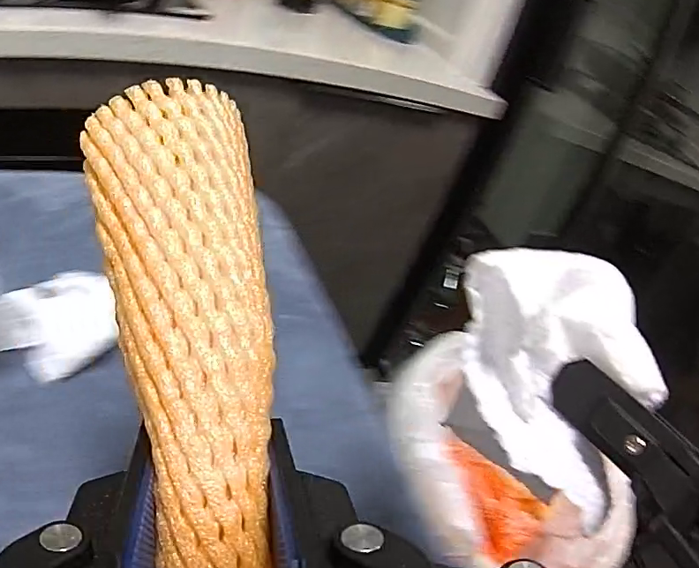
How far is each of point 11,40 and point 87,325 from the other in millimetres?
481

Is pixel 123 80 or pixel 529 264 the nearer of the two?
pixel 529 264

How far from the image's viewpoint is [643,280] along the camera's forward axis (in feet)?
2.621

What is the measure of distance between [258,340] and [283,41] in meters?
0.778

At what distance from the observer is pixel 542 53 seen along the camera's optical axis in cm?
96.5

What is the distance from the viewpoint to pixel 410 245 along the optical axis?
117.2 cm

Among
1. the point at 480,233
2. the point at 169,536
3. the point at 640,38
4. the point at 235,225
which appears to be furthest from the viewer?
the point at 480,233

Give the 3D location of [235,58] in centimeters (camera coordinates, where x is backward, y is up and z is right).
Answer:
(-70.3, 31.6, -14.7)

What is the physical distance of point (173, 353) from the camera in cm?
9.6

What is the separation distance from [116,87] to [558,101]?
0.809 meters

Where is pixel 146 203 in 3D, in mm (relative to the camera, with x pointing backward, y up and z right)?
(-109, 17, -42)

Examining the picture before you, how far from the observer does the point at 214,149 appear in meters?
0.120

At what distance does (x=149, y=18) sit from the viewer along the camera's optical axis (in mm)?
676

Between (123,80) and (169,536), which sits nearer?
(169,536)

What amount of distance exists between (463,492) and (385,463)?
58 mm

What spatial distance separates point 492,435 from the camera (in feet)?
0.480

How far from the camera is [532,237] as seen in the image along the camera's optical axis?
1059 mm

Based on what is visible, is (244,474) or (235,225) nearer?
(244,474)

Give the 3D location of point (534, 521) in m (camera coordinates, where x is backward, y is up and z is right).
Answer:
(-0.342, -0.161, 0.138)

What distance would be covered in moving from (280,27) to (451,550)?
31.85 inches

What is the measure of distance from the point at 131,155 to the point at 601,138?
97.1cm

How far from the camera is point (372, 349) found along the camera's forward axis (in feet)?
4.610

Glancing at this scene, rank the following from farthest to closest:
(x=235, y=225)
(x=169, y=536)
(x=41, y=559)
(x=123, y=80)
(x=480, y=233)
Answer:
(x=480, y=233), (x=123, y=80), (x=235, y=225), (x=169, y=536), (x=41, y=559)
